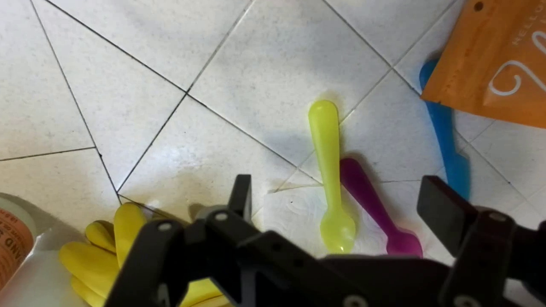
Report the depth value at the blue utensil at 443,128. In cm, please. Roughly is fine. 25 cm.
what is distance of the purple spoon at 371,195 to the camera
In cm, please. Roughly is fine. 27 cm.
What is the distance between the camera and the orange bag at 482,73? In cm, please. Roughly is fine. 22 cm.
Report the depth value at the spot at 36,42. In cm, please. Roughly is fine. 20 cm.
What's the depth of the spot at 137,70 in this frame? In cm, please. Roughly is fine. 21 cm.
